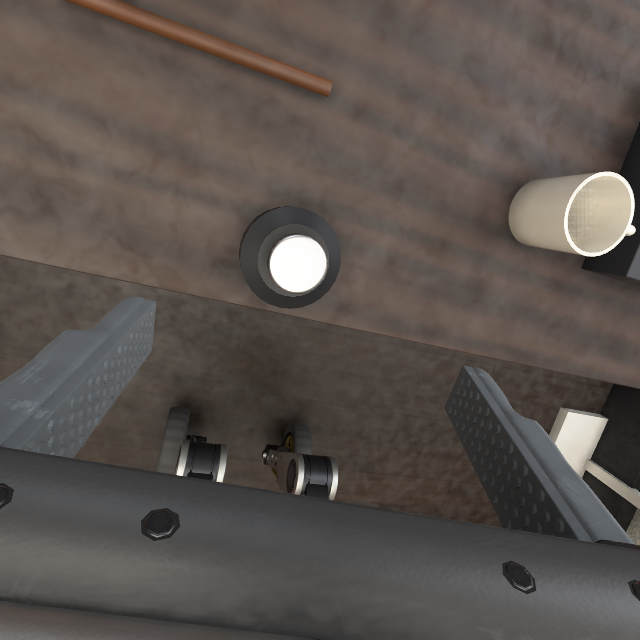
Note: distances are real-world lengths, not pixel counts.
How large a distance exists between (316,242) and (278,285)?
5.6 cm

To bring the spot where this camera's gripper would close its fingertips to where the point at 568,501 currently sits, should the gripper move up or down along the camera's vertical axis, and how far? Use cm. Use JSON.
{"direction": "down", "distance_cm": 2.8}

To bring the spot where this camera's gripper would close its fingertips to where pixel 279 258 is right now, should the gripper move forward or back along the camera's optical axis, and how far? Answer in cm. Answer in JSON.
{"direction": "forward", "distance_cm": 25.1}

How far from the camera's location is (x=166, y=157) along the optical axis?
1.406 feet

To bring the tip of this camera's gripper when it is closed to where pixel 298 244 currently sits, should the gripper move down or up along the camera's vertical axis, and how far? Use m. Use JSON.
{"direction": "up", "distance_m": 0.087}

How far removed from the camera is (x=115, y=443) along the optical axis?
4.140 feet

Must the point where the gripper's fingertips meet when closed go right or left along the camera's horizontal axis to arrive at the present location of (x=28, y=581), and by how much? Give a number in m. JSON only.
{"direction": "left", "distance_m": 0.027}

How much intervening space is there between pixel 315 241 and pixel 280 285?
55 millimetres

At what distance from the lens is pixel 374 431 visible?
1454 mm

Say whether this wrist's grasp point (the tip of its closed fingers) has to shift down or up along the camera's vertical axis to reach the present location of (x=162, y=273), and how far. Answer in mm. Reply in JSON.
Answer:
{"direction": "up", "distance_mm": 65}

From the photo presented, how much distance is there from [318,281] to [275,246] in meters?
0.06

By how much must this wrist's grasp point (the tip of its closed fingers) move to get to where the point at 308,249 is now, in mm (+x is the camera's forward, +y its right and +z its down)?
(255, -8, -83)

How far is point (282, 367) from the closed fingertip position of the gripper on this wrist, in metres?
1.18

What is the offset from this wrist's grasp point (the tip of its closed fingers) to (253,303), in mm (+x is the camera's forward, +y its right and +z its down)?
(337, -74, -33)

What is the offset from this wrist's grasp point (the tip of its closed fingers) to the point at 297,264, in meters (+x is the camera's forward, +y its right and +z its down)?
(0.257, -0.018, -0.068)

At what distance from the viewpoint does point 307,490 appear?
85.3 centimetres

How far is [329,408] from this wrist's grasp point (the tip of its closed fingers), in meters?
1.27

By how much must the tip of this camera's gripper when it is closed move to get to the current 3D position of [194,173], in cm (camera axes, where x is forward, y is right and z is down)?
(28.6, -12.8, -16.8)

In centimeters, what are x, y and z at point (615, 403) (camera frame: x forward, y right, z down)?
(161.3, 114.3, 32.3)

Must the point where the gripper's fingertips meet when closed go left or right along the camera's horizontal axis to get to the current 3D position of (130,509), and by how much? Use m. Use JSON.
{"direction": "left", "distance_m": 0.021}
